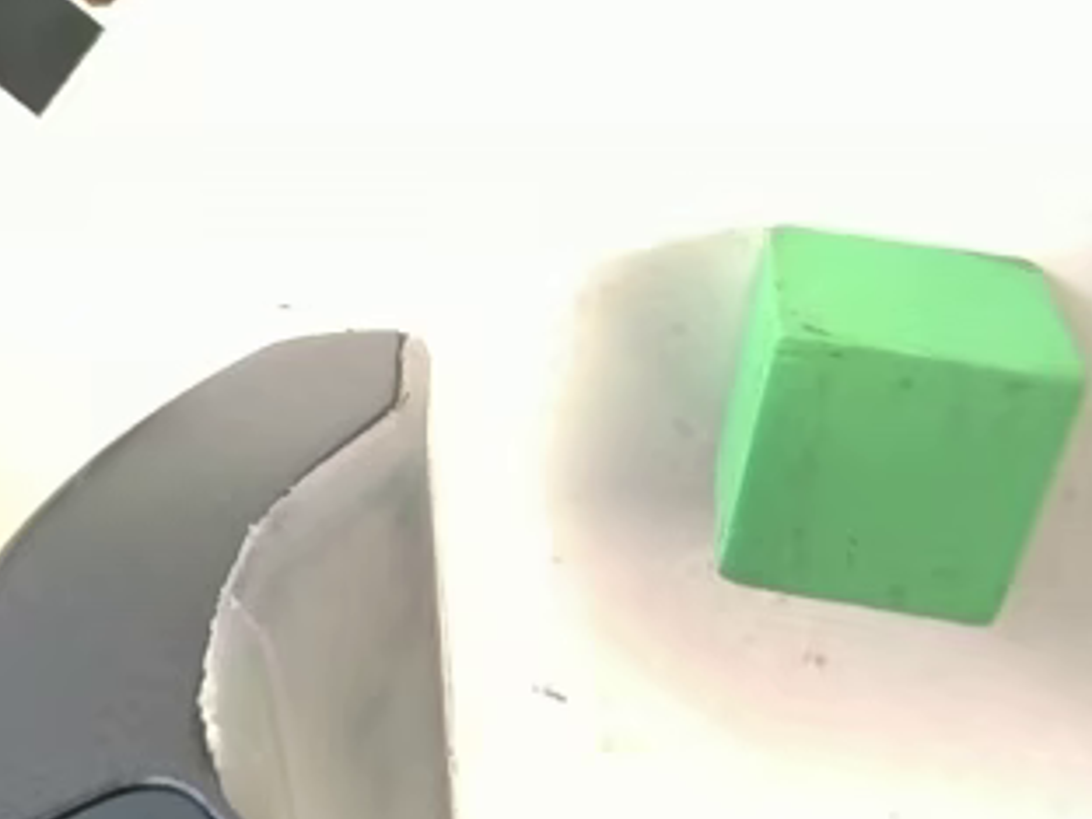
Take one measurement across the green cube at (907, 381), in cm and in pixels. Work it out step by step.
True span ≈ 5.3 cm
Endpoints: (871, 602), (930, 247)
Apparent span = √((930 - 871)² + (602 - 247)²) = 360 px
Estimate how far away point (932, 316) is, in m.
0.183
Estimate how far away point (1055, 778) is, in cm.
25.2
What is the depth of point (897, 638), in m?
0.243
